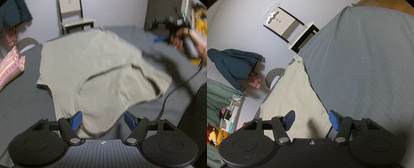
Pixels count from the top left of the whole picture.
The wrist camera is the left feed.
Along the optical axis, what's the offset from the beige T-shirt at column 93, row 67 to the chair at column 74, row 18 in centimetres? Answer in a sentence.
With the beige T-shirt at column 93, row 67 set to zero depth, the chair at column 74, row 18 sits at 91.9 centimeters.
Work out whether the point at column 90, row 40 or the point at column 116, row 126 is the more distant one. Answer in a sentence.
Of the point at column 90, row 40 and the point at column 116, row 126, the more distant from the viewpoint is the point at column 90, row 40.
From this vantage point, how far off is the point at column 80, row 146 in centimetres? Answer in a sentence.
The estimated depth of the point at column 80, row 146 from the camera is 5.7 centimeters.
How far is the point at column 107, row 32 from where the picture was taken in centimetres? Answer in a sentence.
The point at column 107, row 32 lies at roughly 45.8 centimeters from the camera.
How far is the point at column 123, row 13 from me, looking through this camera in centimetres? Answer in a sentence.
The depth of the point at column 123, row 13 is 149.2 centimeters.
What is the depth value of the point at column 173, row 88 in centimetres? Answer in a sentence.
Along the camera's viewing axis, the point at column 173, row 88 is 24.3 centimeters out.
